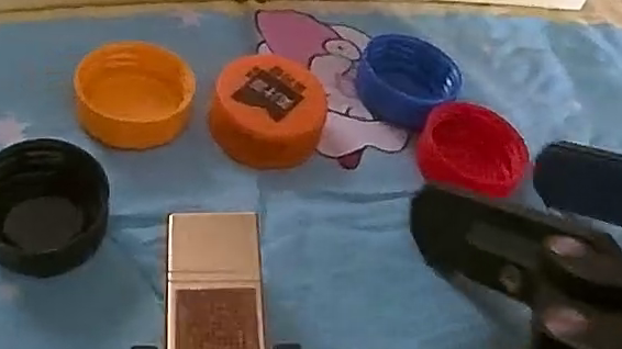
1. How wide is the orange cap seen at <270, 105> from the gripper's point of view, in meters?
0.028 m.
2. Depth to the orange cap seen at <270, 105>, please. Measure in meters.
0.167 m.
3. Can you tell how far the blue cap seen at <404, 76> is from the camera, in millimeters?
191 mm.
